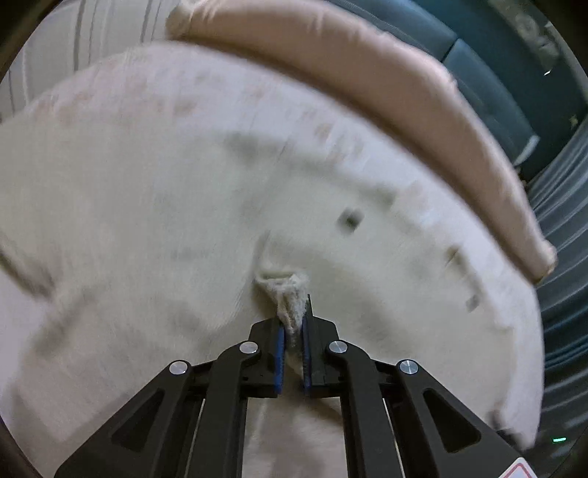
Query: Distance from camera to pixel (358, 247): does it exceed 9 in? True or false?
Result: false
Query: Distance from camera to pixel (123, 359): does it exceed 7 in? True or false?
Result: false
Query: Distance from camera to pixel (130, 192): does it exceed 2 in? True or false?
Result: true
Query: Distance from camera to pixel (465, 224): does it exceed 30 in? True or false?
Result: false
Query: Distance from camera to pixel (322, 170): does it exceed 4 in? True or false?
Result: true
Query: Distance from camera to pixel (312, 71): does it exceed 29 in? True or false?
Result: false
